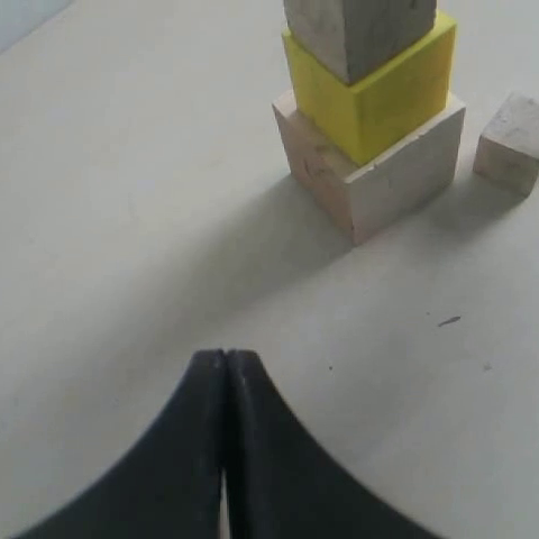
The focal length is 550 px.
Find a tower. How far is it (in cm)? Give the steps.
Location: (374, 170)
Edge pixels: (277, 122), (463, 122)
Size in pixels = 463 - 277 = 186 px
Actual size ≈ 10.8 cm
Depth = focal length * actual size / size in pixels = 550 * 10.8 / 186 = 31.9 cm
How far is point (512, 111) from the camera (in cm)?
34.2
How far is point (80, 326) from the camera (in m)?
0.41
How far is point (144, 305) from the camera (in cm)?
39.9
